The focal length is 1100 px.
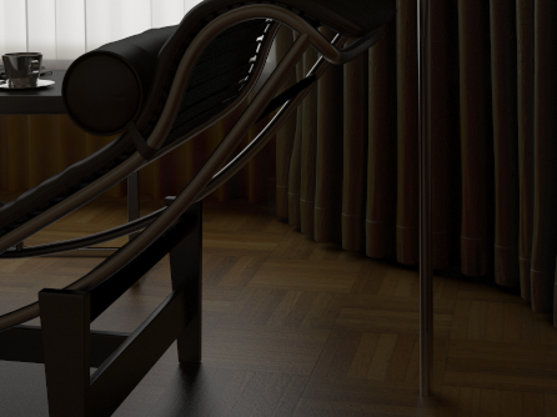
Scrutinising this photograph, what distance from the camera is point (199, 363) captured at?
7.67ft

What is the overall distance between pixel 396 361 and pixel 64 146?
165cm

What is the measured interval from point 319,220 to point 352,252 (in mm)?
127

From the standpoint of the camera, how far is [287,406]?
84.2 inches

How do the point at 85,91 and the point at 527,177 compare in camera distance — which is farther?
the point at 527,177

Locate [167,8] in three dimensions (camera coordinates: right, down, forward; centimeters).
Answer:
(-35, -63, 346)

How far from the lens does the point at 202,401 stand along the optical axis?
216 cm

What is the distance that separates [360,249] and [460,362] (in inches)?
30.0

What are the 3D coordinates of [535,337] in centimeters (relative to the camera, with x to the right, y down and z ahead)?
(55, 27, 247)

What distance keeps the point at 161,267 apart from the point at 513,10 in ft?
3.74

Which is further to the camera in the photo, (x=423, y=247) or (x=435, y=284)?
(x=435, y=284)

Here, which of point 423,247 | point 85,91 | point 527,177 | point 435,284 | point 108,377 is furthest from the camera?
point 435,284

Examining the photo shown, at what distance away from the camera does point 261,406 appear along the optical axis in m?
2.14

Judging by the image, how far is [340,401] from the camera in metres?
2.16

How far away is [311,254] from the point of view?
10.2ft

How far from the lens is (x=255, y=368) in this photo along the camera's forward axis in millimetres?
2312

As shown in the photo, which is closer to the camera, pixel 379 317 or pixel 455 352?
pixel 455 352

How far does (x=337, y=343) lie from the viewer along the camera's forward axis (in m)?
2.45

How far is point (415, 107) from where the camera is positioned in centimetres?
284

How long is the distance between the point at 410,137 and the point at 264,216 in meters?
0.79

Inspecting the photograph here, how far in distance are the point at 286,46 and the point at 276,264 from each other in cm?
69

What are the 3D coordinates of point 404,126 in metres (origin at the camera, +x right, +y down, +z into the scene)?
(0.32, -0.21, 2.86)

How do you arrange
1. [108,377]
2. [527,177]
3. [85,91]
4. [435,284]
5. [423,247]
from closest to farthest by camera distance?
1. [85,91]
2. [108,377]
3. [423,247]
4. [527,177]
5. [435,284]
